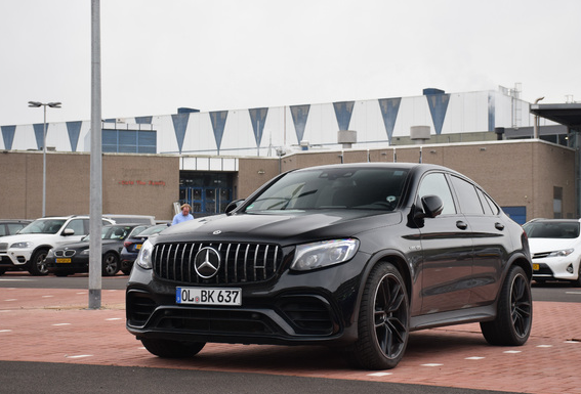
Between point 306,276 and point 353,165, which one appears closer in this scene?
point 306,276

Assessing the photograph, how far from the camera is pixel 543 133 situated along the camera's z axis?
205 feet

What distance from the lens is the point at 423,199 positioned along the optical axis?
7730 mm

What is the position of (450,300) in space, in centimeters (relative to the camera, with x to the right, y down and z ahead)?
(137, 89, 801)

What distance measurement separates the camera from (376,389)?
5.98 m

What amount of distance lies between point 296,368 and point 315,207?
4.66 ft

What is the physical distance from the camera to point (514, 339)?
896 cm

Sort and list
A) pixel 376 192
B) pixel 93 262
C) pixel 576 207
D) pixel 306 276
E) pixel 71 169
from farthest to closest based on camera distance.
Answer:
pixel 71 169, pixel 576 207, pixel 93 262, pixel 376 192, pixel 306 276

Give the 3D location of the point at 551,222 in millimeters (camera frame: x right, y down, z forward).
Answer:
(6162, 604, 22071)

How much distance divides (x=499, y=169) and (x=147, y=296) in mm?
50692

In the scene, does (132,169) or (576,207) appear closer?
(576,207)

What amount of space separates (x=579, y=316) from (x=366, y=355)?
265 inches

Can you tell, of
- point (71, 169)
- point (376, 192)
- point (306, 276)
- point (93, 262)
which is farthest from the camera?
point (71, 169)

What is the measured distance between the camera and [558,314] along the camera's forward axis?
42.3 ft

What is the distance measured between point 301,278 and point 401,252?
39.9 inches

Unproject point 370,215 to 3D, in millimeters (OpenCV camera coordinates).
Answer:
(618, 143, 7240)

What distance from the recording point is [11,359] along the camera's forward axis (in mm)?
7726

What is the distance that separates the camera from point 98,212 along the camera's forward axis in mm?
13871

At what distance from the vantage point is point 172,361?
7.52 meters

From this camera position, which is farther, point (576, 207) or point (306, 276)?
point (576, 207)

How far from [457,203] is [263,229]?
2.49 meters

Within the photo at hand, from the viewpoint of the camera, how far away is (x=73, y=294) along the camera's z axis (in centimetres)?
1763

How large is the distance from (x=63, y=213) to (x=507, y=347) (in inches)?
2331
